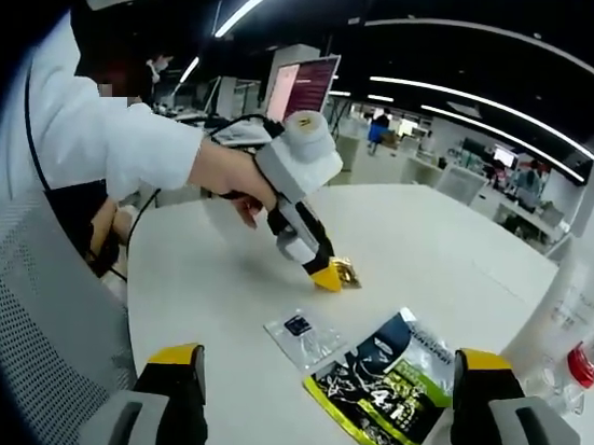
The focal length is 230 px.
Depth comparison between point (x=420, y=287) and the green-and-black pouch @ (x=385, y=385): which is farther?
Farther: point (x=420, y=287)
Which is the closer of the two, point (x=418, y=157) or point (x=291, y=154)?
I'd say point (x=291, y=154).
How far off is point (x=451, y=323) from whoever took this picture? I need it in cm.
The depth is 23.1 cm.
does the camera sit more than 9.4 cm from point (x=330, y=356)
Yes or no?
Yes.
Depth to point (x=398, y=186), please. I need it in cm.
Close to 85.6 cm.
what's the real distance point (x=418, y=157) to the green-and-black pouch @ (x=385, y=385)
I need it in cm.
Around 281.1 cm, point to point.
